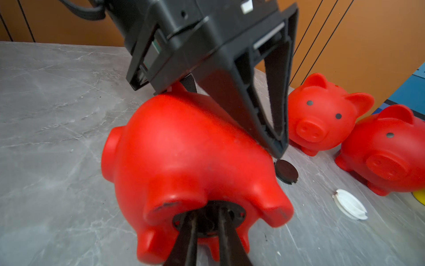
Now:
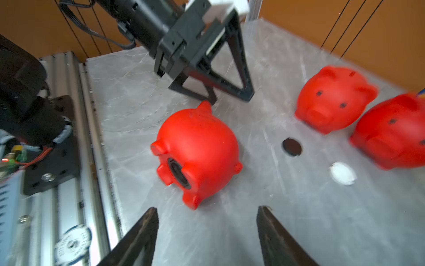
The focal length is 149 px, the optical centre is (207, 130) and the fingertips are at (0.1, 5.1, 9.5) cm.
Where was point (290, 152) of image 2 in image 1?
[284, 178]
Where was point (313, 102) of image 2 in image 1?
[303, 114]
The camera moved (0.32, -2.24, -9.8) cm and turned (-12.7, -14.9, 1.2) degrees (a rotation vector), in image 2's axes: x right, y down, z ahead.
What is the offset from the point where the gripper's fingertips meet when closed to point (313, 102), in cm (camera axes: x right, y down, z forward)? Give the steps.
In image 1: (303, 114)
Lens distortion: small
Corrected for the turn = (303, 114) rotated by (12.7, 14.9, -1.2) degrees = (379, 67)
Disparity in x = 379 − 313 = 66 px
Pixels from centre = 379 − 207 = 172 px
Depth = (focal length × move right − pixels from centre × move ahead) ÷ disparity = (149 × 0.32 − 172 × (-9.8)) ÷ 66 = (47.68 − (-1685.6)) ÷ 66 = 1733.28 ÷ 66 = 26.3 cm
Right of the camera ≈ 18.6 cm
Down from the camera ≈ -4.5 cm
Offset = (right, down, depth) − fingertips = (18.6, -4.5, 26.3) − (0.1, 5.1, 9.5) = (18.5, -9.6, 16.8) cm
If I closed now, would that point be between the fingertips? no
